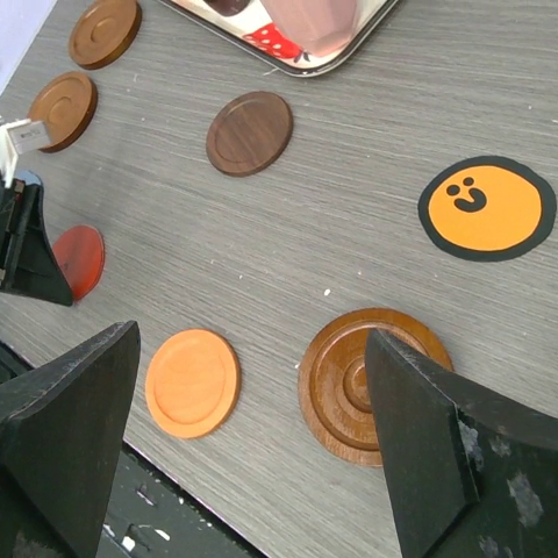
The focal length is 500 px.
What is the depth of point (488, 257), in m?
0.350
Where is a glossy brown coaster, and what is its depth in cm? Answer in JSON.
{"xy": [249, 134], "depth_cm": 47.4}
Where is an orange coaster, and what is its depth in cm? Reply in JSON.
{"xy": [194, 371], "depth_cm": 41.9}
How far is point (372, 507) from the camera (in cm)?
33.4
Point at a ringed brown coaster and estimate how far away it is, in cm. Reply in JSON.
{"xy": [64, 105], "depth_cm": 61.8}
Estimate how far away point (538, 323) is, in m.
0.324
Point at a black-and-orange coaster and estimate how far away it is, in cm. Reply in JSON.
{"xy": [488, 200], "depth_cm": 36.1}
